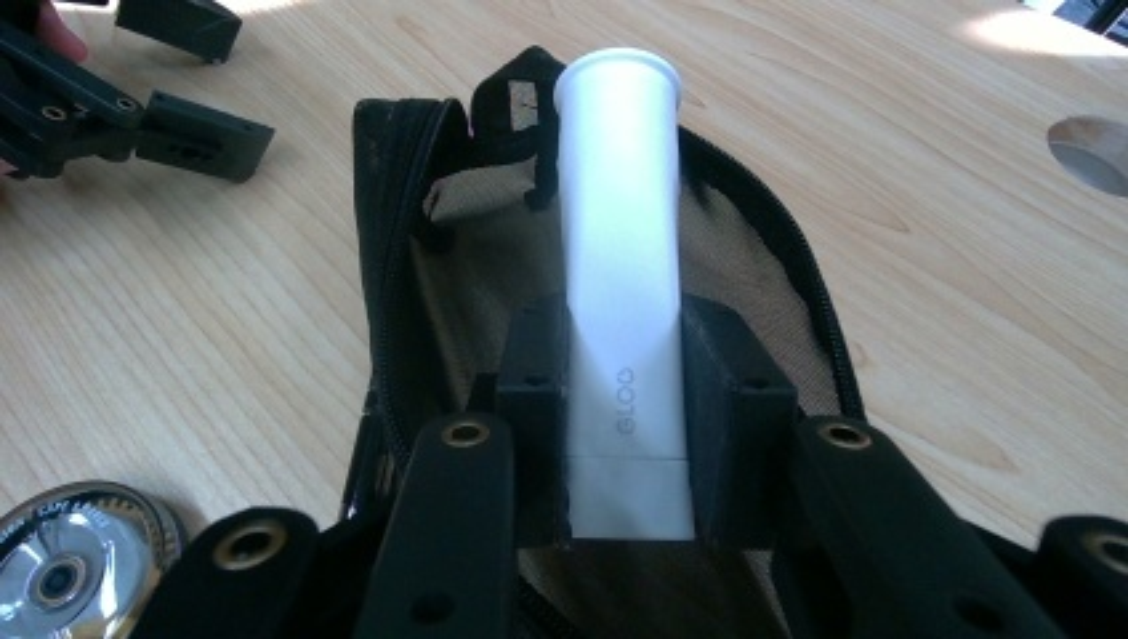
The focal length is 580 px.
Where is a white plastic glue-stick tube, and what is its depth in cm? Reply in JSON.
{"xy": [618, 240], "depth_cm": 11.1}
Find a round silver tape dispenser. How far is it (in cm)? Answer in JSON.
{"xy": [73, 552], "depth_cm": 14.2}
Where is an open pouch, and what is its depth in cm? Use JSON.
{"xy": [403, 224], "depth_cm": 12.3}
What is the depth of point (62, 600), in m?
0.138
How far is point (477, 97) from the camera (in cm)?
17.4
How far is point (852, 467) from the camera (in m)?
0.066
